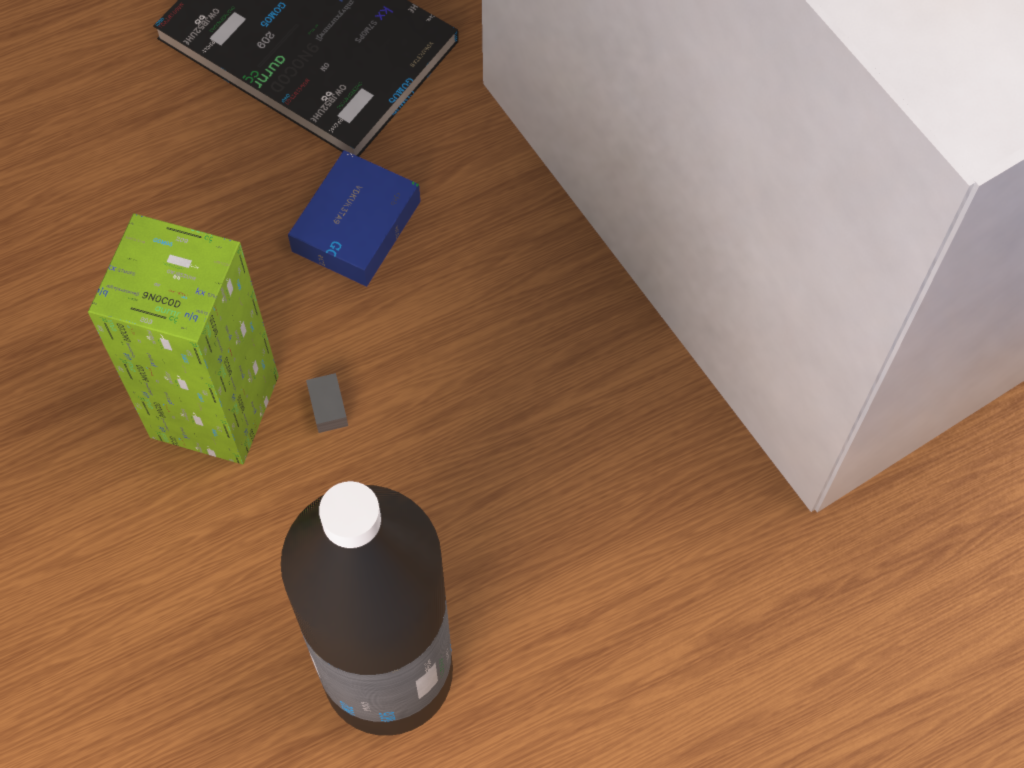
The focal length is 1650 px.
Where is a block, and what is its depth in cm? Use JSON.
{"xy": [327, 403], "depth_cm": 118.1}
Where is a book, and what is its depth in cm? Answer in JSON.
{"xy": [315, 57], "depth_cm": 130.5}
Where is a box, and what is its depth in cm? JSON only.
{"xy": [187, 337], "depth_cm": 100.0}
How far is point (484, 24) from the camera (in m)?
1.243
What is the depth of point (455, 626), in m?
1.130
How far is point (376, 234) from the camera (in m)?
1.227
